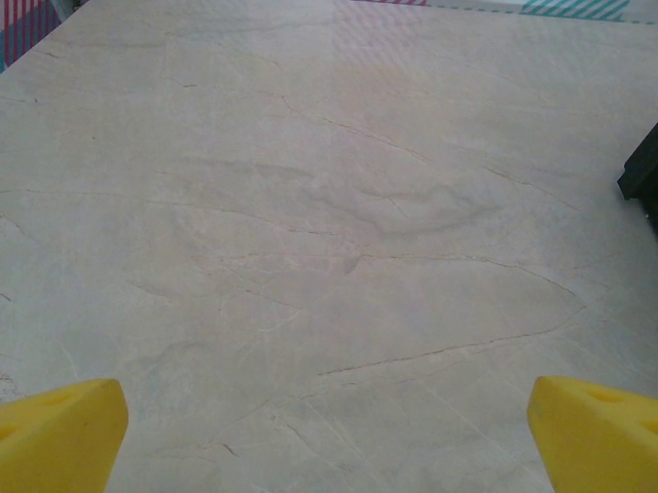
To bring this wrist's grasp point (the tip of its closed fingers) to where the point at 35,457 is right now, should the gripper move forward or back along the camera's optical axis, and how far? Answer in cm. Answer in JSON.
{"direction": "back", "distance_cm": 2.7}

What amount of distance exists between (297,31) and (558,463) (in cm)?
33.0

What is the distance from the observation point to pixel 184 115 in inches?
9.86

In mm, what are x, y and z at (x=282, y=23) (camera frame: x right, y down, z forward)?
(-34, -185, 329)

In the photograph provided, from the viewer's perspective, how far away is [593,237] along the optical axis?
19.6 centimetres

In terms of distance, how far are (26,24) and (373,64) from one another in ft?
1.027

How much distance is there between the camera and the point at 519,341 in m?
0.162

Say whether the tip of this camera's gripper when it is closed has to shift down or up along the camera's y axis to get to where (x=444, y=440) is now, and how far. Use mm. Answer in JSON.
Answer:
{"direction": "down", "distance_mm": 32}

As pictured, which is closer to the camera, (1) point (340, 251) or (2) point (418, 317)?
(2) point (418, 317)

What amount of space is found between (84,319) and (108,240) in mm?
42

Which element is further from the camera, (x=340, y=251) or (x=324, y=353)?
(x=340, y=251)

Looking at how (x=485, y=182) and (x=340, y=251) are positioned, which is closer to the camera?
(x=340, y=251)

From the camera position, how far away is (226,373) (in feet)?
0.500

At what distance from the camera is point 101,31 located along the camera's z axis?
316 millimetres

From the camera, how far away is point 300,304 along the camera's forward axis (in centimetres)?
17.1

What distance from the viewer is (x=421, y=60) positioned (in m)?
0.296

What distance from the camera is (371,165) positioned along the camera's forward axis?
0.224 m

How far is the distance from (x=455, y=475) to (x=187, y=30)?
1.134ft

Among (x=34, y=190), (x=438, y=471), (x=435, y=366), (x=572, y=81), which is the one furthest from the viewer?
(x=572, y=81)

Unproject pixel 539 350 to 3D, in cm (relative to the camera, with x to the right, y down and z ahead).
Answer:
(8.6, 4.1, 16.0)

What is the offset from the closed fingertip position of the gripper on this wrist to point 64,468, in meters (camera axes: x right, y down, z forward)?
(-0.048, 0.005, -0.020)

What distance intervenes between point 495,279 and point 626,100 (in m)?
0.193

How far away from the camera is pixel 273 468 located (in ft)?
0.437

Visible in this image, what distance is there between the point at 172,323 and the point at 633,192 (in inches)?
9.02

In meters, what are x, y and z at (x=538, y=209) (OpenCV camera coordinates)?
(0.111, -0.020, 0.207)

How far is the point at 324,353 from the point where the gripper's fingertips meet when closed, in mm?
66

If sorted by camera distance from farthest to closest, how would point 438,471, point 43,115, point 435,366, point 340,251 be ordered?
point 43,115 → point 340,251 → point 435,366 → point 438,471
